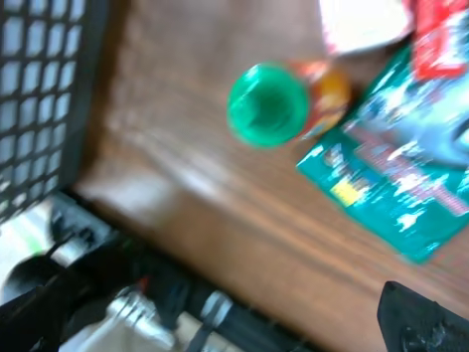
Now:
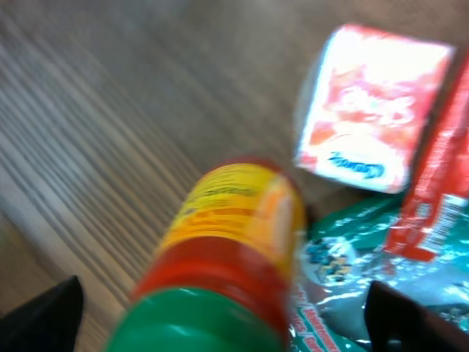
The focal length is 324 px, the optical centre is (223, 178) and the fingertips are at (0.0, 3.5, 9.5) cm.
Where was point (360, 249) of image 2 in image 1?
[407, 89]
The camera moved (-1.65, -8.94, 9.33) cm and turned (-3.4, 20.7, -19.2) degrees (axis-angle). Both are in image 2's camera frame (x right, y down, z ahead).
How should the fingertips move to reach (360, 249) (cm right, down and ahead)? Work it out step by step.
Match in image 1: (407, 89)
Lens distortion: small
With the camera's turn undone = (407, 89) rotated by (3.4, -20.7, 19.2) degrees = (296, 121)
Parallax in y = 121 − 249 = -128 px
Pixels from centre = 121 − 178 = -57 px
Depth = (focal length × move down − pixels from centre × move ahead) ÷ parallax = (324 × (-8.94) − (-57) × 9.33) ÷ (-128) = (-2896.56 − (-531.81)) ÷ (-128) = -2364.75 ÷ (-128) = 18.5 cm
Right of the camera = (x − centre x) × depth ÷ focal length = (360 − 223) × 18.5 ÷ 324 = 7.8 cm
Down from the camera = (y − centre y) × depth ÷ focal length = (249 − 178) × 18.5 ÷ 324 = 4.1 cm
Offset = (right, down, depth) − fingertips = (7.8, 4.1, 18.5) − (0.0, 3.5, 9.5) = (7.8, 0.6, 9.0) cm
Between the fingers? no
